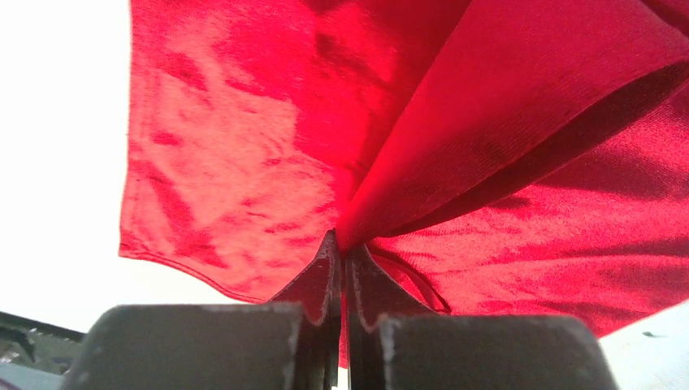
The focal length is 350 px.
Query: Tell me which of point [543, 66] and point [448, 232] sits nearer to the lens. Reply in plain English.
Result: Going with point [543, 66].
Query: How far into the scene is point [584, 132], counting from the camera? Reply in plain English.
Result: About 12.2 cm.
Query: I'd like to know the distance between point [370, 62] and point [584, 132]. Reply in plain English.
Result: approx 7.9 cm
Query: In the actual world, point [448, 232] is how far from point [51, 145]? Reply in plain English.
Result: About 18.9 cm.
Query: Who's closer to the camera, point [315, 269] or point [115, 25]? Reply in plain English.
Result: Point [315, 269] sits closer.
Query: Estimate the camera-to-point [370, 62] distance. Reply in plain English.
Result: 11.6 cm.
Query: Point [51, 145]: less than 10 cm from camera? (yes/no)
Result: No
